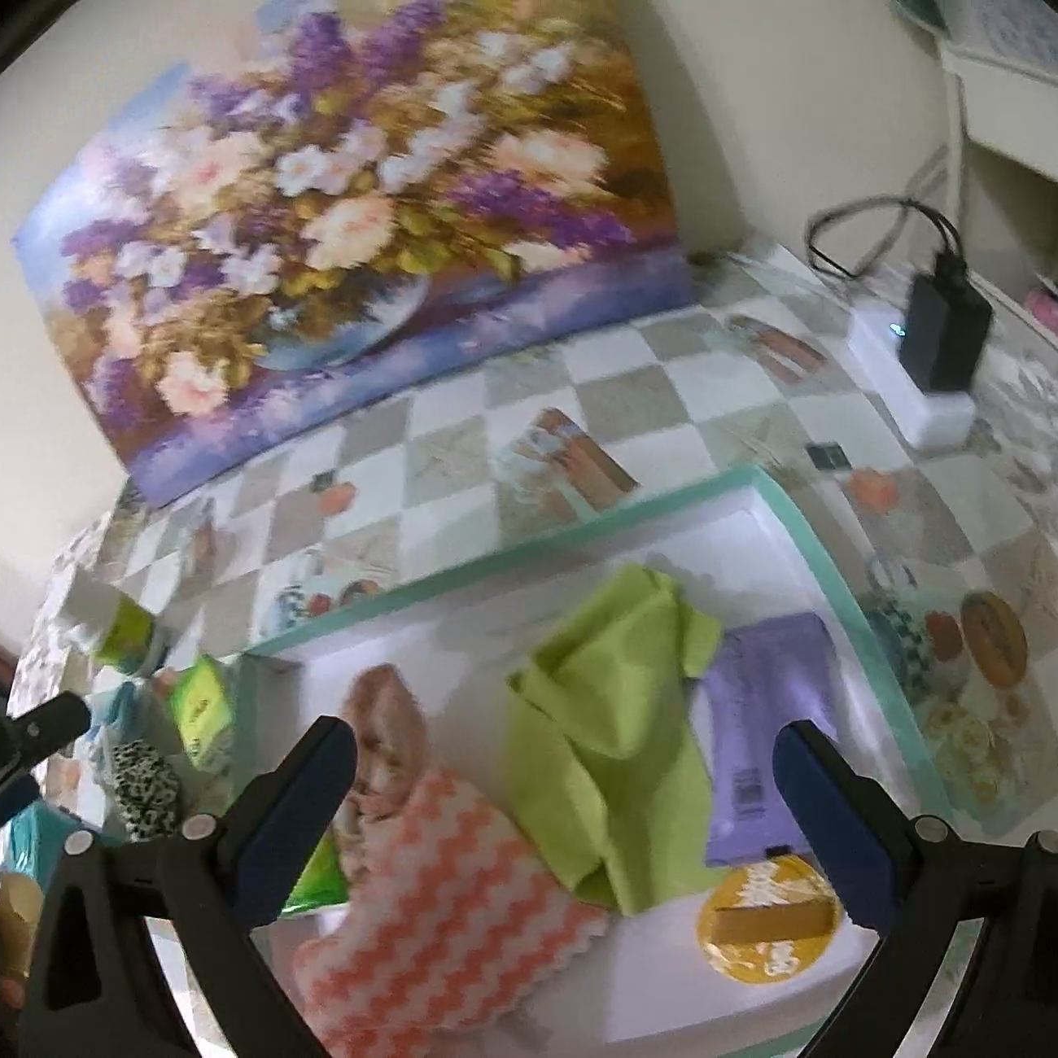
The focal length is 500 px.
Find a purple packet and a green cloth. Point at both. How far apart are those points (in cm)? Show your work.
Purple packet: pixel (770, 674), depth ≈ 17.8 cm
Green cloth: pixel (607, 780), depth ≈ 16.8 cm
Difference in the image plane ≈ 7.3 cm
Depth difference = 17.8 - 16.8 = 1.0 cm
Distance = √(difference in the image plane² + depth difference²) = √(7.3² + 1.0²) = 7.4 cm
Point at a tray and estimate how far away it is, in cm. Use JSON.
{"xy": [743, 553], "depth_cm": 22.8}
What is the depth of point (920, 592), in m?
0.199
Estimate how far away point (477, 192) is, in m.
0.286
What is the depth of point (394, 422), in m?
0.362
